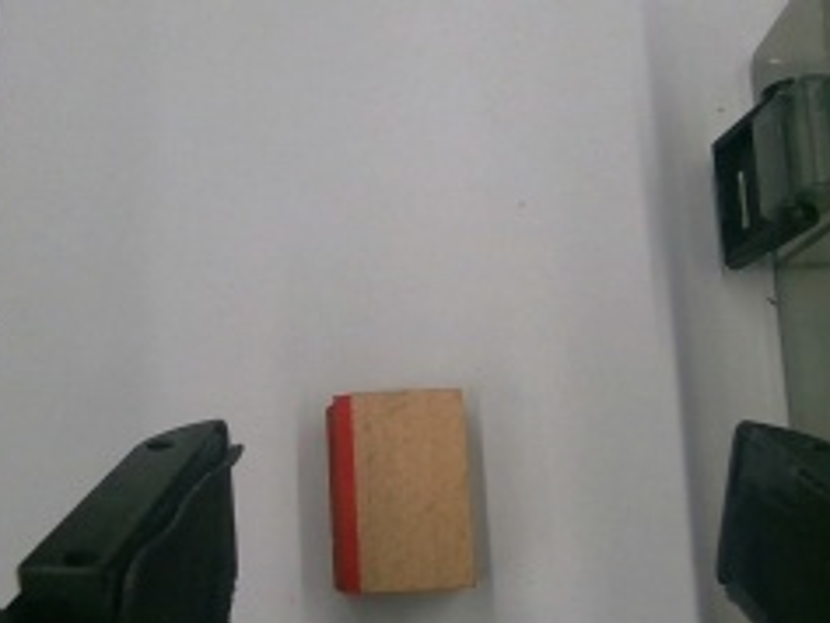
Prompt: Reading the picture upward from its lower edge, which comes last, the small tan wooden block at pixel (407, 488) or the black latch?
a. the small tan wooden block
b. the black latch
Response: b

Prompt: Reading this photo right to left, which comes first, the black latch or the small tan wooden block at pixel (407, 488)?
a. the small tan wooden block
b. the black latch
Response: b

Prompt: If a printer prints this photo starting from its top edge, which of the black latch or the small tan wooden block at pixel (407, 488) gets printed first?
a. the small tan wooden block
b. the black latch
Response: b

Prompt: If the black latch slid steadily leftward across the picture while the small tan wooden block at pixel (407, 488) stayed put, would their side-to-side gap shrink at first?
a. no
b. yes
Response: b

